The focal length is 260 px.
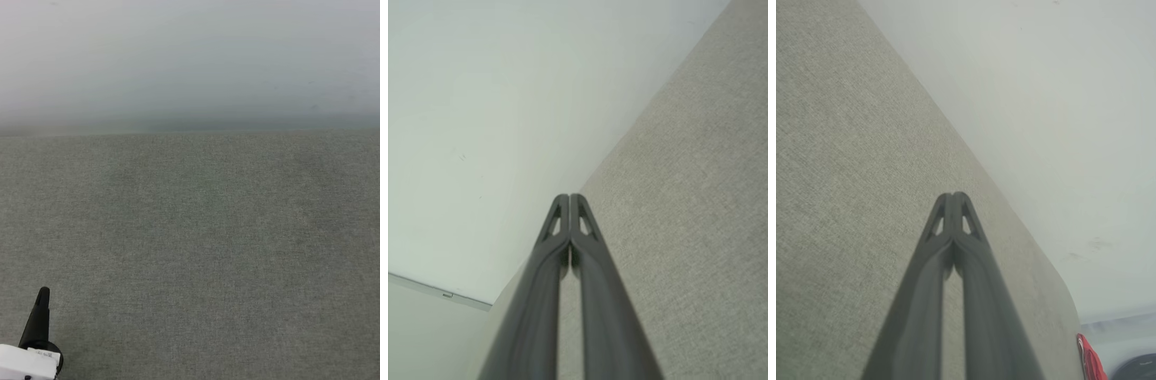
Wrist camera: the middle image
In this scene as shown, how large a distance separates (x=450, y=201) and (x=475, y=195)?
0.08m

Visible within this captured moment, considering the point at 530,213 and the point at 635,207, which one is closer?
the point at 635,207

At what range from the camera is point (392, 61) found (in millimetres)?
546

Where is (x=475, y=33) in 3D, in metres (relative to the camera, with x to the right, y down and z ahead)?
(-0.214, -0.325, 0.519)

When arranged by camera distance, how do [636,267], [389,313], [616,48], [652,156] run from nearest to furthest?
[636,267] < [652,156] < [616,48] < [389,313]

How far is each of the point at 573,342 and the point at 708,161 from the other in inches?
8.85

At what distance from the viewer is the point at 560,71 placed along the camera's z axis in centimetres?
56.4

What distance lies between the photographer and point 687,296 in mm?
190

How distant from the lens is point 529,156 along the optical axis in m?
0.68

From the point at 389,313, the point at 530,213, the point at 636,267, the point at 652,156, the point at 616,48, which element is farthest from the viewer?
the point at 389,313

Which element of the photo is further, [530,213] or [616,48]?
[530,213]

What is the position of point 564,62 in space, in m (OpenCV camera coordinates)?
(-0.030, -0.276, 0.554)

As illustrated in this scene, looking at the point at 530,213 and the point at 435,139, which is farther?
the point at 530,213

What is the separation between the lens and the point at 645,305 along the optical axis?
217 mm

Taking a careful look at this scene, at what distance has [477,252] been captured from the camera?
2.930ft

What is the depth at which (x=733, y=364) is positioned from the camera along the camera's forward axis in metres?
0.15

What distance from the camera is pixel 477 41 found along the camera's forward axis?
0.53 meters

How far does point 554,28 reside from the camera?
0.52 m

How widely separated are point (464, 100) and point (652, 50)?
0.43 m

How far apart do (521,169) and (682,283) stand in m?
0.57

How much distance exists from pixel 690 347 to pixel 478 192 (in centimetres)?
68.8

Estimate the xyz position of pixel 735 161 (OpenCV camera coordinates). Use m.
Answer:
(0.122, -0.022, 0.204)

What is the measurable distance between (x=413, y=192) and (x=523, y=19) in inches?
22.41
